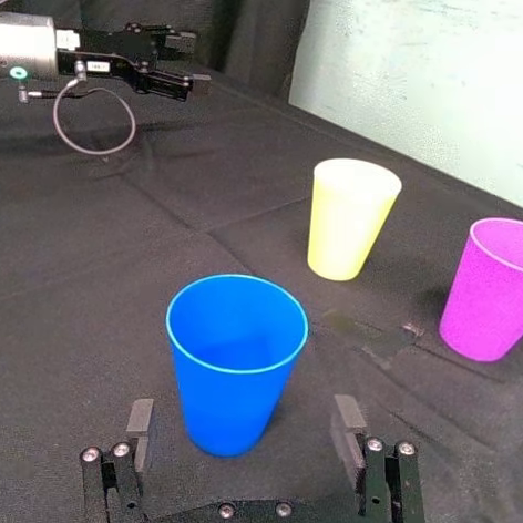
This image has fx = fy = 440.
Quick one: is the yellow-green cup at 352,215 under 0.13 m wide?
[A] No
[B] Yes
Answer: B
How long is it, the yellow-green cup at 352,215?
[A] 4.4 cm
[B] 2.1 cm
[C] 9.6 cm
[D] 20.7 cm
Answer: C
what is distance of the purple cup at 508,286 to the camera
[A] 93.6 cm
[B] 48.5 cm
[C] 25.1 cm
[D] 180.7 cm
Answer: C
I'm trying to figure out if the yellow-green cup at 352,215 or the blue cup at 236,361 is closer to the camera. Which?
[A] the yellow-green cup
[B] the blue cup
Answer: B
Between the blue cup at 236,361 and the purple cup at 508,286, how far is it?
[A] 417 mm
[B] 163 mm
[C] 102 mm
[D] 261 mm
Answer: B
